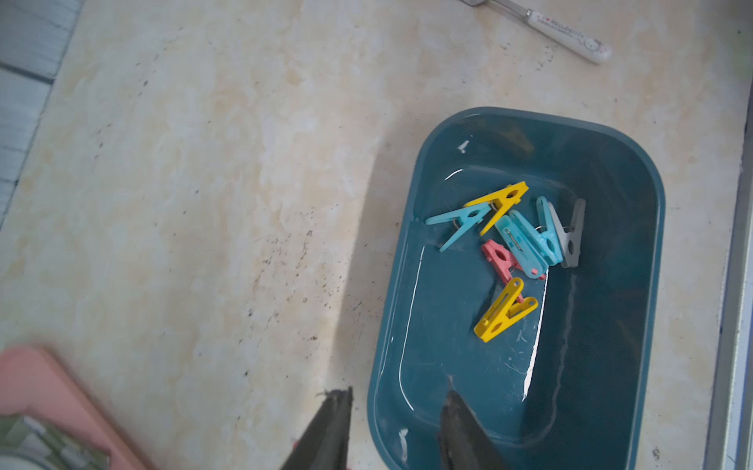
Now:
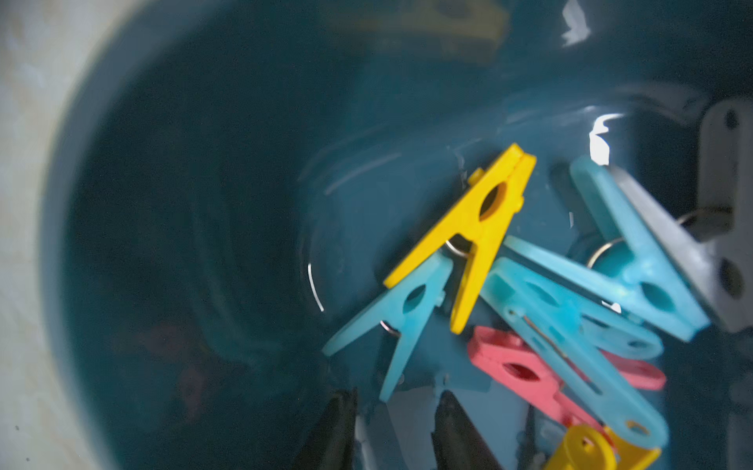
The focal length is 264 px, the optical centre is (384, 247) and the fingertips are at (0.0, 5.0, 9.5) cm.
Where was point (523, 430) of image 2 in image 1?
[489, 290]
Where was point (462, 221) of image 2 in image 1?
[500, 195]
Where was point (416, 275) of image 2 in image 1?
[477, 206]
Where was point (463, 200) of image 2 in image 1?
[503, 189]
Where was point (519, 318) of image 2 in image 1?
[507, 233]
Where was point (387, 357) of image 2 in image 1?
[449, 235]
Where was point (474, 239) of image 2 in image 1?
[502, 202]
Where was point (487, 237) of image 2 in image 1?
[506, 204]
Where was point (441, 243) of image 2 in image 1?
[490, 199]
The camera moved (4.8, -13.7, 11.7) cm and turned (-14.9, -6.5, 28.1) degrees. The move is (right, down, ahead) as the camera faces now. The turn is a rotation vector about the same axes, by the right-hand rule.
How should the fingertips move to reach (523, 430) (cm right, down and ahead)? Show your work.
Match in image 1: (489, 290)
Lens distortion: small
With the camera's turn undone = (489, 290) rotated by (14.9, 6.5, -28.1) degrees = (518, 158)
Shift in y = 158 - 430 = -272 px
Pixels from centre = 158 - 247 = -89 px
Depth = (focal length * move down - pixels from centre * move ahead) / shift = (264 * (-13.7) - (-89) * 11.7) / (-272) = (-3616.8 - (-1041.3)) / (-272) = -2575.5 / (-272) = 9.5 cm
Right of the camera ~ 5.0 cm
Down from the camera ~ 6.2 cm
From the fingertips = (right, down, depth) - fingertips = (5.0, 6.2, 9.5) - (0.0, 5.0, 9.5) = (5.0, 1.2, 0.0) cm
Between the fingers? maybe
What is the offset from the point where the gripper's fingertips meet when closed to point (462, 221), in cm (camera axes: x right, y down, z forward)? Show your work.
Match in image 1: (500, 195)
Lens distortion: small
With the camera's turn undone = (500, 195) rotated by (14.9, 6.5, -28.1) degrees = (489, 47)
Shift in y = 47 - 221 = -174 px
Pixels from centre = 47 - 247 = -200 px
Depth = (focal length * move down - pixels from centre * move ahead) / shift = (264 * (-13.7) - (-200) * 11.7) / (-174) = (-3616.8 - (-2340)) / (-174) = -1276.8 / (-174) = 7.3 cm
Right of the camera = (x - centre x) * depth / focal length = (462 - 384) * 7.3 / 264 = 2.2 cm
Down from the camera = (y - centre y) * depth / focal length = (221 - 247) * 7.3 / 264 = -0.7 cm
From the fingertips = (right, down, depth) - fingertips = (2.2, -0.7, 7.3) - (0.0, 5.0, 9.5) = (2.2, -5.7, -2.2) cm
Between the fingers? no
